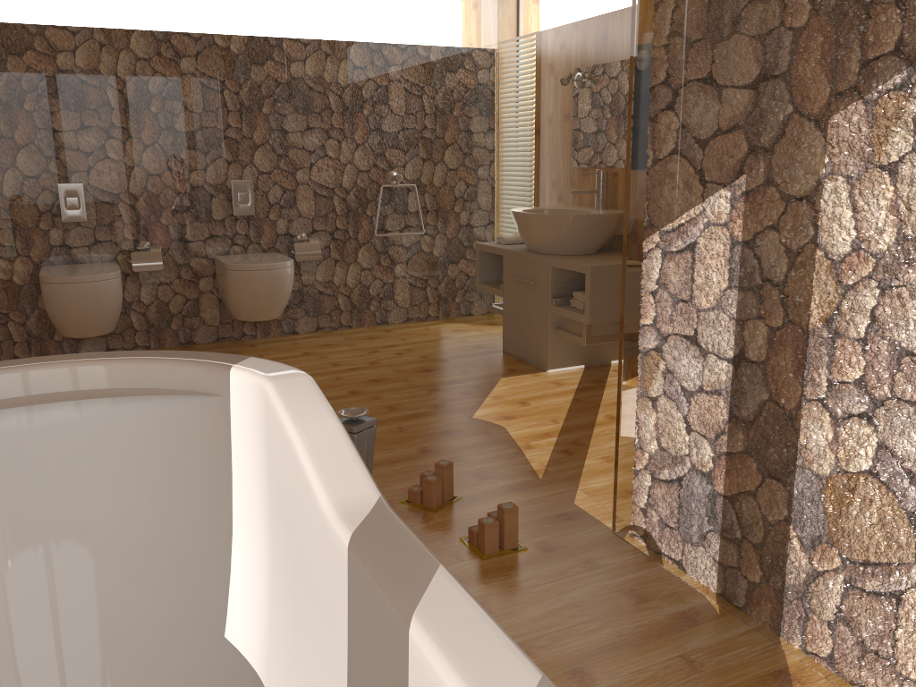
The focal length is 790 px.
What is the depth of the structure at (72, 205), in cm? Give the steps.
Edge pixels: (70, 183), (74, 221)
Actual size ~ 20.4 cm
Size in pixels = sqrt((74 - 70)**2 + (221 - 183)**2) = 38 px
Depth = focal length * actual size / size in pixels = 790 * 20.4 / 38 = 424.1 cm
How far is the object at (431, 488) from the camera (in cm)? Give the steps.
Edge pixels: (403, 500), (458, 499)
Actual size ~ 17.4 cm
Size in pixels = sqrt((458 - 403)**2 + (500 - 499)**2) = 55 px
Depth = focal length * actual size / size in pixels = 790 * 17.4 / 55 = 249.9 cm
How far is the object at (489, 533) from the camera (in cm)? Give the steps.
Edge pixels: (460, 538), (518, 525)
Actual size ~ 16.5 cm
Size in pixels = sqrt((518 - 460)**2 + (538 - 525)**2) = 59 px
Depth = focal length * actual size / size in pixels = 790 * 16.5 / 59 = 220.9 cm
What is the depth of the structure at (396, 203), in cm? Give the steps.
Edge pixels: (396, 171), (396, 235)
Actual size ~ 39.4 cm
Size in pixels = 235 - 171 = 64 px
Depth = focal length * actual size / size in pixels = 790 * 39.4 / 64 = 486.3 cm
